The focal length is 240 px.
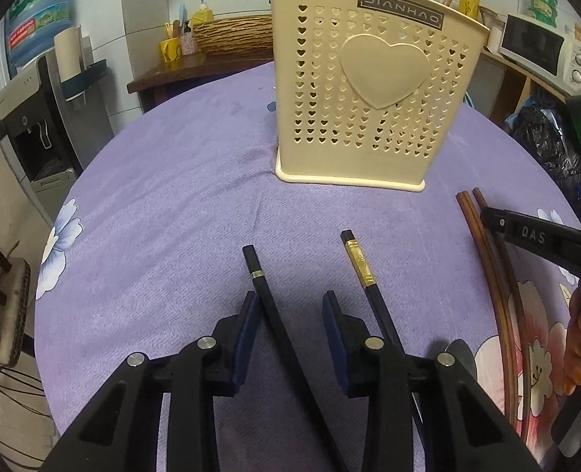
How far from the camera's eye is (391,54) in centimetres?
10.1

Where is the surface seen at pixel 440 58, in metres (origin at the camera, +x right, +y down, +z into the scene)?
(0.091, -0.108, 0.095)

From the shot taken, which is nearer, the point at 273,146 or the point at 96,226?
the point at 96,226

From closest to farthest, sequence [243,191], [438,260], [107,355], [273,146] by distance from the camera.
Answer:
[107,355] → [438,260] → [243,191] → [273,146]

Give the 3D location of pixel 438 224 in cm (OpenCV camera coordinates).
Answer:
(11.6, -0.9, 16.5)

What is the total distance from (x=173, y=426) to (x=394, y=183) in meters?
0.206

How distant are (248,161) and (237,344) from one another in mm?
159

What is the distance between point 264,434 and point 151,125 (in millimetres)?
344

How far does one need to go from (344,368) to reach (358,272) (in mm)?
73

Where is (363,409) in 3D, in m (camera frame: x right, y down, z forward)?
(0.035, 0.084, 0.092)

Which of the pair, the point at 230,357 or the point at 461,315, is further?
the point at 461,315

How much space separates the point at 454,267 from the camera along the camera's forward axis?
0.141 metres

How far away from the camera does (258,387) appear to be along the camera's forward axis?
0.099 meters

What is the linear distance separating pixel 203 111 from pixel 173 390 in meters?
0.315

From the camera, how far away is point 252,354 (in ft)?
0.359

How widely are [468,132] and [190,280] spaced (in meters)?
0.424

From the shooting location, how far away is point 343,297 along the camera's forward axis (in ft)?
0.425

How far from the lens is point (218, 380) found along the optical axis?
63mm

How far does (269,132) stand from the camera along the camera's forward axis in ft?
0.760

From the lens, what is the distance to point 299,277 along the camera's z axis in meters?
0.137

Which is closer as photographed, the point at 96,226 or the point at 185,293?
the point at 185,293

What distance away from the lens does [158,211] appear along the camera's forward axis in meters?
0.165

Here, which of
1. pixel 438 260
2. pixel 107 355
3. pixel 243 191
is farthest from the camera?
pixel 243 191
